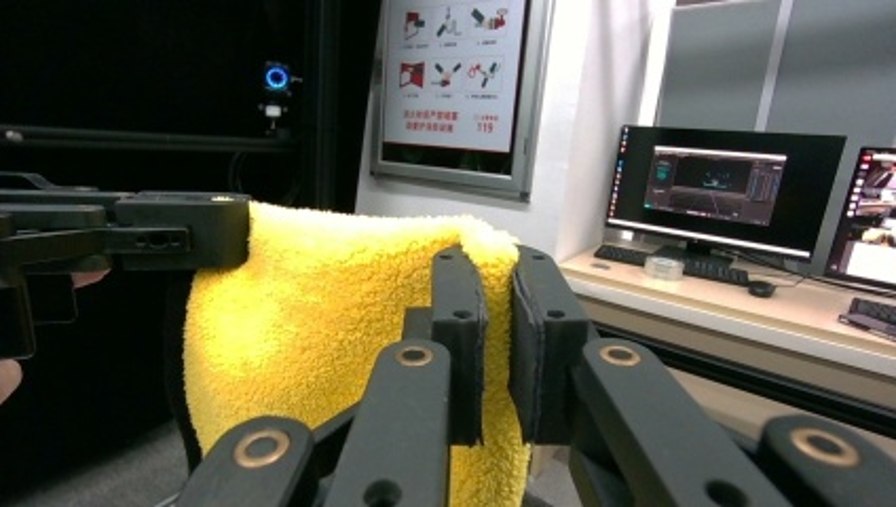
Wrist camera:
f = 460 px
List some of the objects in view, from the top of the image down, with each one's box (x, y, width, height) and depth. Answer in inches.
- framed wall poster: [372, 0, 180, 201]; 56.7 in
- black computer monitor: [606, 125, 239, 139]; 57.5 in
- black computer monitor: [826, 148, 70, 144]; 48.3 in
- black keyboard: [594, 245, 156, 42]; 53.5 in
- black computer mouse: [748, 281, 28, 17]; 47.2 in
- black keyboard: [850, 298, 46, 27]; 43.2 in

